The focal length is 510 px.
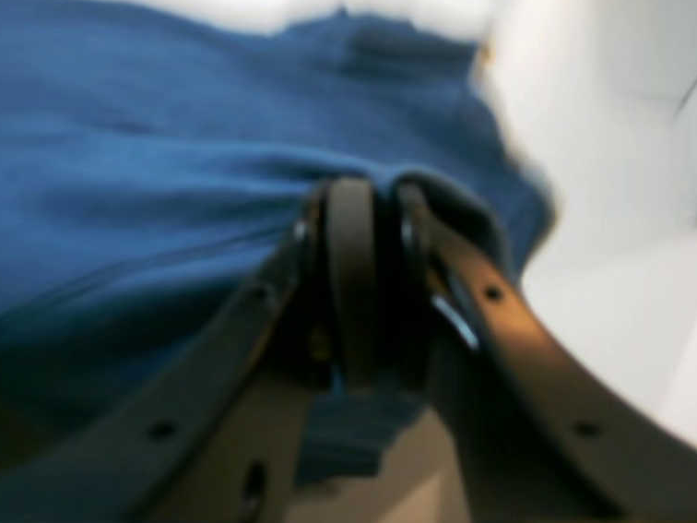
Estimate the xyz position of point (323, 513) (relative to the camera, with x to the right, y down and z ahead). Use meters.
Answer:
(-0.012, 0.128, 0.260)

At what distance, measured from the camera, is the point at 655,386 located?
0.277 metres

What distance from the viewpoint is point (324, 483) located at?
26.6cm

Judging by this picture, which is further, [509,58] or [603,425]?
[509,58]

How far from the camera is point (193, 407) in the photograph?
6.2 cm

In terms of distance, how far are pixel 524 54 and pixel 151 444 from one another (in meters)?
0.445

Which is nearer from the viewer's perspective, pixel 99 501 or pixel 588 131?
pixel 99 501

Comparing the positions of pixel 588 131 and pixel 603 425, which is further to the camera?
pixel 588 131

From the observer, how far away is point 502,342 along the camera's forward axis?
0.222 ft

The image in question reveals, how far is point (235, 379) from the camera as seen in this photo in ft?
0.218

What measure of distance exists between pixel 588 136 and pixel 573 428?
371mm

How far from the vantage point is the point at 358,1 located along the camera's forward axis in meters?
0.461

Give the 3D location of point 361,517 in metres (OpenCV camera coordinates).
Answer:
(0.007, 0.130, 0.258)

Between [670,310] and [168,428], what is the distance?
325mm

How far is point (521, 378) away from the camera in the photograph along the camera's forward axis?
0.061 meters

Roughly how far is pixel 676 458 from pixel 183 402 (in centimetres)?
5.4

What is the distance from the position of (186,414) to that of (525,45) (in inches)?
17.69

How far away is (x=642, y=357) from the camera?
286 millimetres

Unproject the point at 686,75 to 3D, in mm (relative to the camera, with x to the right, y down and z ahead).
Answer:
(261, -144, 371)

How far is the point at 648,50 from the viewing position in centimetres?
41.3

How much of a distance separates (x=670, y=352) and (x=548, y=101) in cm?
21.1
